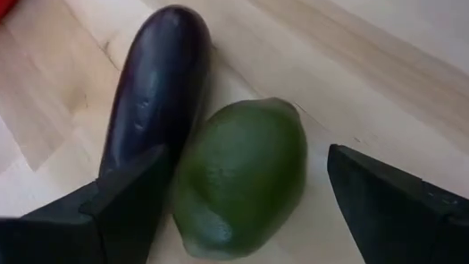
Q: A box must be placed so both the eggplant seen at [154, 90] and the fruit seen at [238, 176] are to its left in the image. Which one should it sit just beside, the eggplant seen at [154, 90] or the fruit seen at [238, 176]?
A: the fruit
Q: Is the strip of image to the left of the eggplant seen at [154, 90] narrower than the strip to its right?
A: yes
